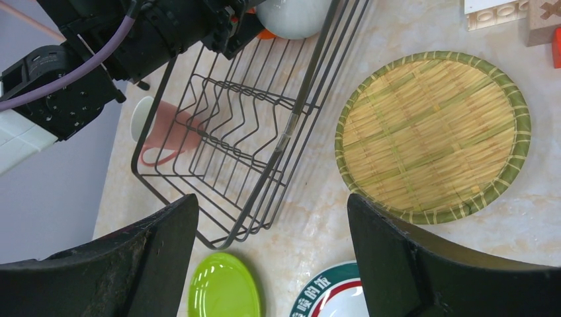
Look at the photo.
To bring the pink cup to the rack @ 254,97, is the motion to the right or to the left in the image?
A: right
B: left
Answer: A: right
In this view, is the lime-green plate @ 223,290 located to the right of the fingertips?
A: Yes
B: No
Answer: B: No
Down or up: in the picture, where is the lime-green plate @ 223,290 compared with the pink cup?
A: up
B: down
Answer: B: down
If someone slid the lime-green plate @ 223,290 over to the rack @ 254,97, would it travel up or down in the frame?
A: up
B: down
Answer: A: up
